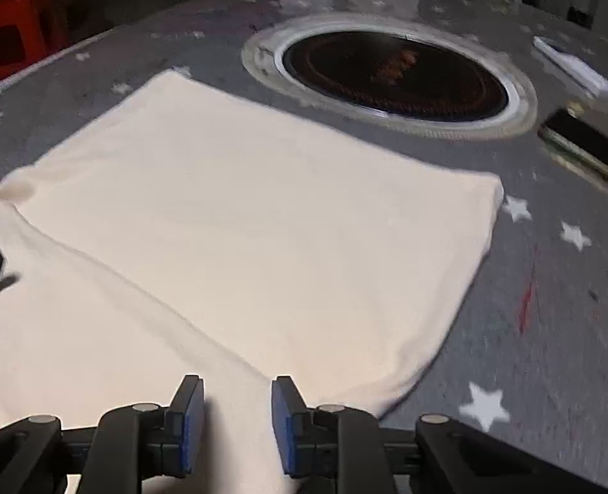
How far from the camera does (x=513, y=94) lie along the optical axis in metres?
0.45

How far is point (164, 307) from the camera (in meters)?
0.21

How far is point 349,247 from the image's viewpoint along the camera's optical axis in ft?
0.81

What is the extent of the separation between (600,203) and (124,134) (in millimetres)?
364

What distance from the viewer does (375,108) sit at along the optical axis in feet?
1.27

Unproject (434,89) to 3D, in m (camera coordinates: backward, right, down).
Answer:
(-0.432, 0.131, -0.153)

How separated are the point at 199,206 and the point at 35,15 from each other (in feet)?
6.05

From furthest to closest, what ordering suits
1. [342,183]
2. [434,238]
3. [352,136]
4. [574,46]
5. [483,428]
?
[574,46], [352,136], [342,183], [434,238], [483,428]

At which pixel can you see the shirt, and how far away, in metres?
[236,227], 0.253 metres

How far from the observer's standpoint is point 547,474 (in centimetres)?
6.2

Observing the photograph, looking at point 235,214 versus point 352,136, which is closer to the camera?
point 235,214

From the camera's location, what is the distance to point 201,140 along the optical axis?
1.023 ft

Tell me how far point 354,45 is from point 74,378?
460mm

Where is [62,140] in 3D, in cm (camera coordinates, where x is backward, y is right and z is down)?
(-32.3, -18.3, -8.5)

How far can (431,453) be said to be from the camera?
0.262 feet

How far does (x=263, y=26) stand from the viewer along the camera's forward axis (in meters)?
0.53

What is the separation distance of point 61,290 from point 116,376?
2.43 inches

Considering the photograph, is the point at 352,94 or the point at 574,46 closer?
the point at 352,94
